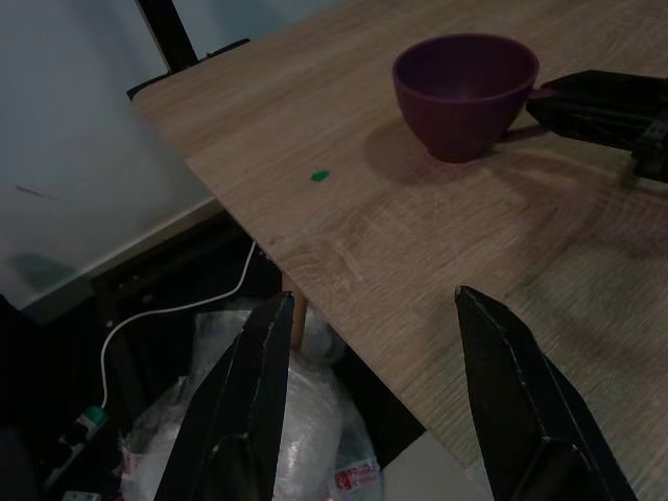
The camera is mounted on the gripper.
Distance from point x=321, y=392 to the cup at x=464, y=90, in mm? 547 millimeters
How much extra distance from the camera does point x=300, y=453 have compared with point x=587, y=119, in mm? 397 millimeters
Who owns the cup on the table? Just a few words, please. Can't tell from the photo.
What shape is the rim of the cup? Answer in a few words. Round.
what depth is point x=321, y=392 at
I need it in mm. 719 millimeters
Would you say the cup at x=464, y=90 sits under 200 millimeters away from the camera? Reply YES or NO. NO
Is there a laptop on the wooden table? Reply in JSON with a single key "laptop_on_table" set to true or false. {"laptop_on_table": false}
